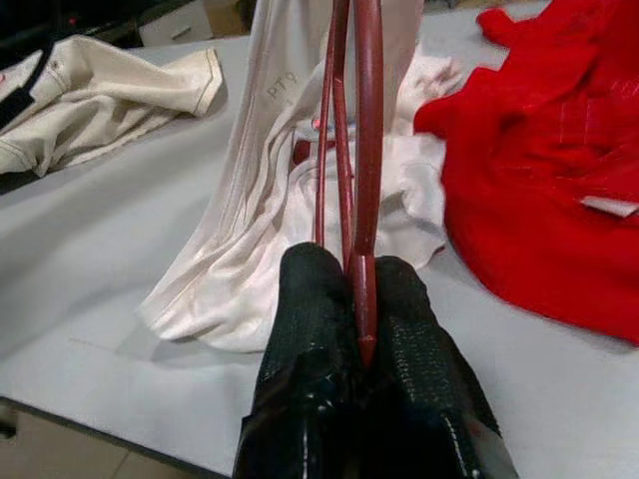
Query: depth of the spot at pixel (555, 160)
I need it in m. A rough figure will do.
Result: 0.26 meters or so.
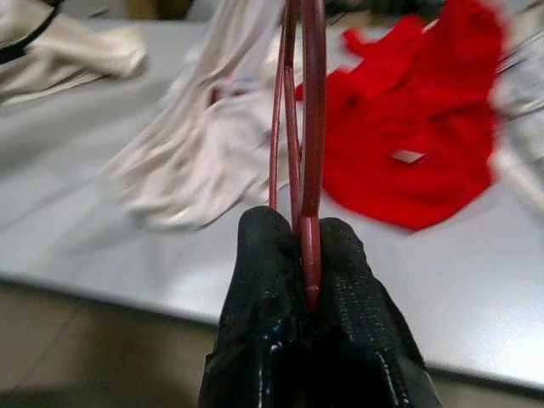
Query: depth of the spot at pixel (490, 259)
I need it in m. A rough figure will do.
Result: 0.24 meters or so.
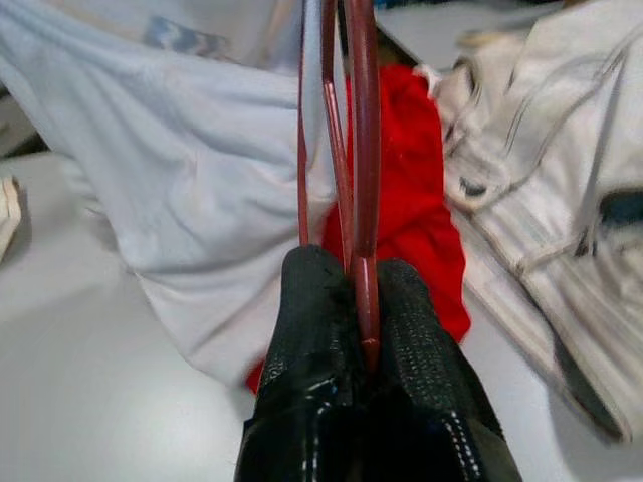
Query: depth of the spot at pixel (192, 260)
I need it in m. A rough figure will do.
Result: 0.24 meters or so.
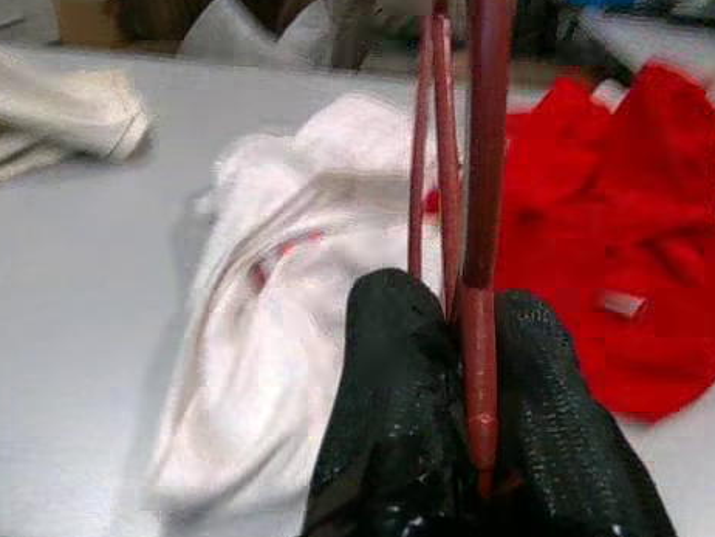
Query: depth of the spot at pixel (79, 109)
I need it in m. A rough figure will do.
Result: 0.54 meters or so.
